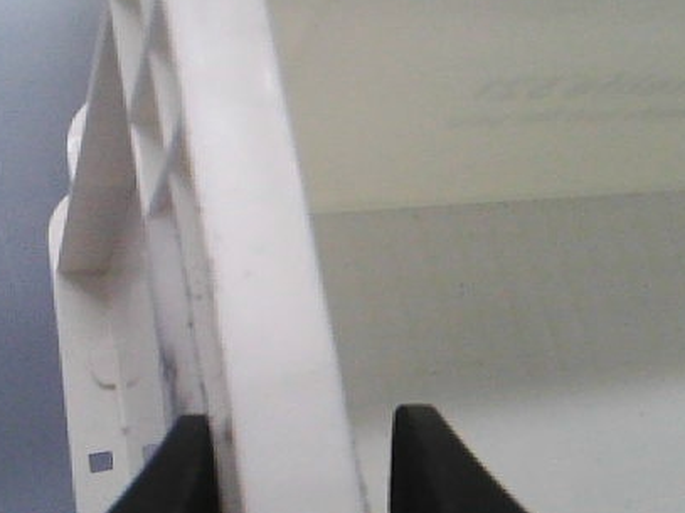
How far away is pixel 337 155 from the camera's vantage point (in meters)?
0.32

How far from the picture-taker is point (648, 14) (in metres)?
0.28

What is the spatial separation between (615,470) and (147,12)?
30.9 cm

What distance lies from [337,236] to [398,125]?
6.9 cm

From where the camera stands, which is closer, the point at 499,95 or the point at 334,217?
the point at 499,95

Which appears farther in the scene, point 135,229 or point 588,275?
point 588,275

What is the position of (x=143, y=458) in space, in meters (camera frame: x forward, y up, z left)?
(0.221, -0.054, 0.053)

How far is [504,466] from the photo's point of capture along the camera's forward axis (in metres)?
0.35

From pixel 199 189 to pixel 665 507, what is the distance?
32.8 centimetres

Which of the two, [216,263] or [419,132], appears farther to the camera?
[419,132]

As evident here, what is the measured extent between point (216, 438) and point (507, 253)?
30.1 centimetres

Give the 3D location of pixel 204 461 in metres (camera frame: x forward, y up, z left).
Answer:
(0.100, -0.025, 0.017)

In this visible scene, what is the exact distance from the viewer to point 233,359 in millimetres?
101

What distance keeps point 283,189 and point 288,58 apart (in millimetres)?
147

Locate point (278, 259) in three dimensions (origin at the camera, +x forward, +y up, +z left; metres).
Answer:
(0.107, 0.000, 0.008)

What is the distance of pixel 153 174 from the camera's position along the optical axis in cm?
14.2

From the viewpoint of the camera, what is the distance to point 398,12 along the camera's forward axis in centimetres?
24.3

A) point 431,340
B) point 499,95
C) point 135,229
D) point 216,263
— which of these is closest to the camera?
point 216,263

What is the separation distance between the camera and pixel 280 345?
0.339 feet

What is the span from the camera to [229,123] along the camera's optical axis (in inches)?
4.42

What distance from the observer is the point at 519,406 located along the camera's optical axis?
14.22 inches

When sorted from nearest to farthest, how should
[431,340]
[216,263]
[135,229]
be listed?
[216,263] → [135,229] → [431,340]

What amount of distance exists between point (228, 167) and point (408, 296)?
0.26m
